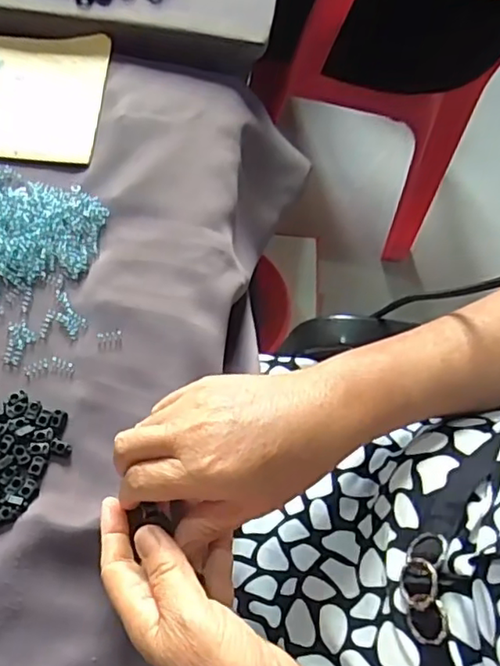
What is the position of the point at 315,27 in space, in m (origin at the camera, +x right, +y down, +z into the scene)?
(0.063, -0.370, 0.829)

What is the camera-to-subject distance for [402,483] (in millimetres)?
360

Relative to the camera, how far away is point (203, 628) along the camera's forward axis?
0.279 meters

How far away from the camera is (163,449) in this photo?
323 mm

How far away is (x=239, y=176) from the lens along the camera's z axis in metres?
0.581

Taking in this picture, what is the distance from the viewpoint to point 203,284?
1.570ft

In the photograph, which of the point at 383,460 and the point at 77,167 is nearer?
the point at 383,460

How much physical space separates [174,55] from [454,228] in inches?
41.66

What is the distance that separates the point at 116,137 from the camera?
0.526 m

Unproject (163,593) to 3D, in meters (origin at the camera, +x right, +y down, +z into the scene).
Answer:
(-0.047, 0.138, 0.292)

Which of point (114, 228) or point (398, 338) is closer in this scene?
point (398, 338)

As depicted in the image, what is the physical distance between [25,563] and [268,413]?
0.585 feet

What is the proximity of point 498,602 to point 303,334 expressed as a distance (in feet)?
1.024

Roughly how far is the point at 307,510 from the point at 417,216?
33.92 inches

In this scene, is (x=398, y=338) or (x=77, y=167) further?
(x=77, y=167)

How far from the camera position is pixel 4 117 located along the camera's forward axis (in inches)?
20.59

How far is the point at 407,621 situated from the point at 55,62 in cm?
54.4

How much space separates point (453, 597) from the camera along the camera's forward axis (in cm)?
30.4

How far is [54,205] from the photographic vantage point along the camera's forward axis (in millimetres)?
478

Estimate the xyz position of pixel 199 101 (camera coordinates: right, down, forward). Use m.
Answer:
(-0.056, -0.204, 0.567)

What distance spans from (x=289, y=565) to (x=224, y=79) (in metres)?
0.448
